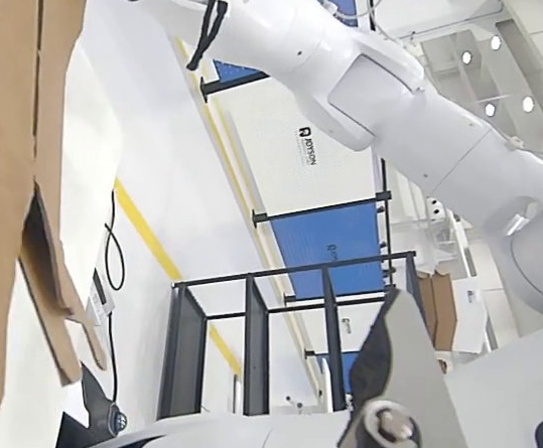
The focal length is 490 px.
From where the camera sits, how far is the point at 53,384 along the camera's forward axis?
427mm

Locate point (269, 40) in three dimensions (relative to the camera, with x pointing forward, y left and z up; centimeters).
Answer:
(42.3, 0.3, 15.0)

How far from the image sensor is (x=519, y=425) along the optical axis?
0.402m

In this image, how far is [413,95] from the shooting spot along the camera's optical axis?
52.6cm

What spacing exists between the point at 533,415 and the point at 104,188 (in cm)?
49.4

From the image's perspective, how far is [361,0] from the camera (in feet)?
10.608

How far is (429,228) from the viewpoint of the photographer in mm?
4719

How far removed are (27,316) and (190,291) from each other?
6.769ft

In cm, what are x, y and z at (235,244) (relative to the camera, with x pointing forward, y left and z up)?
(363.6, 26.4, -14.7)

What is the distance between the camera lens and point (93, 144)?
0.598 m

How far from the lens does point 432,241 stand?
15.403 ft

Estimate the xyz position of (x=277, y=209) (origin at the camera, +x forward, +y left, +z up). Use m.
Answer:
(4.391, -0.044, 0.119)

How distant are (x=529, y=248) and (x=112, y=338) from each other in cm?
142.5

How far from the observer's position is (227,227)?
3516mm

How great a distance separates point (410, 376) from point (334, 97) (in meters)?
0.439

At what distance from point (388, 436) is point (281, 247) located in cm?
440.8

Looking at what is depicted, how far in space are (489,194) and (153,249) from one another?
1833 millimetres

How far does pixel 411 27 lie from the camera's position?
17.604 ft
